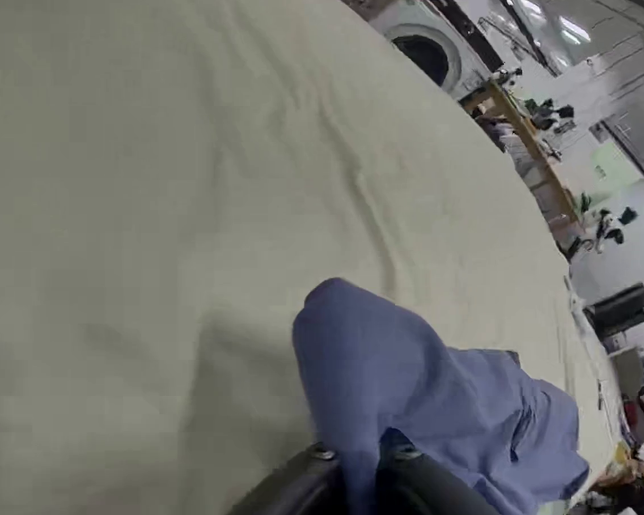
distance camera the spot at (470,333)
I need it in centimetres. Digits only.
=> 29.9
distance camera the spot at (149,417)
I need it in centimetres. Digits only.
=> 11.7
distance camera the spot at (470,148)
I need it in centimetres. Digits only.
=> 68.6
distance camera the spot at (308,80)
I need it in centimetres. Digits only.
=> 32.2
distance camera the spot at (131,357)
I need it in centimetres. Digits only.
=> 12.4
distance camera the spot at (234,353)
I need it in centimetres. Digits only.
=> 15.5
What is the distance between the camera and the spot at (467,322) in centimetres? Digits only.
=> 30.3
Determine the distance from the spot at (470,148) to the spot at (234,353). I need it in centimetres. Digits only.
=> 73.0
